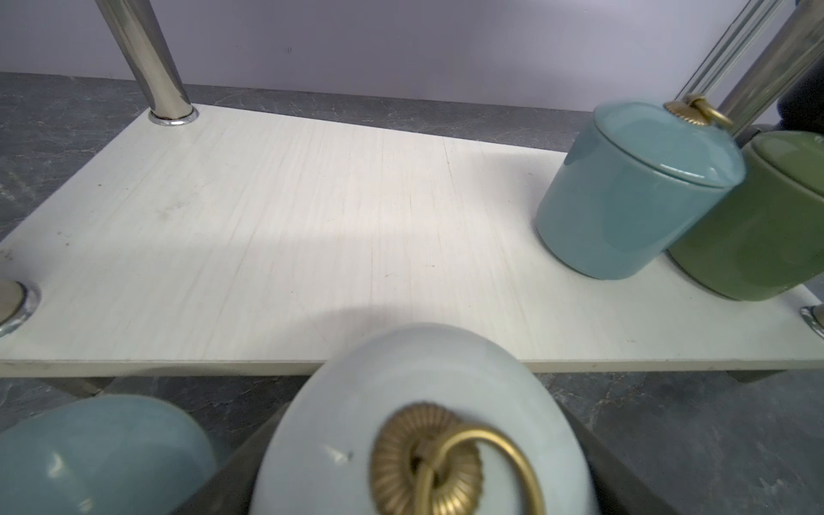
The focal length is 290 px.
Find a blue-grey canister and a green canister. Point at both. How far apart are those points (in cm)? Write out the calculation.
Blue-grey canister: at (653, 163), depth: about 13.3 cm
Green canister: at (751, 251), depth: about 17.2 cm
Gap in the image plane: about 9.9 cm
Depth gap = 17.2 - 13.3 = 3.9 cm
Straight-line distance = sqrt(gap in the image plane^2 + depth gap^2) = sqrt(9.9^2 + 3.9^2) = 10.6 cm
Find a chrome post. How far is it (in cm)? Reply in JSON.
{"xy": [150, 45], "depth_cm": 18.3}
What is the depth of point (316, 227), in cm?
17.4
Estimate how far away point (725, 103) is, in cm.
25.2
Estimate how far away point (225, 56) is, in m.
0.387
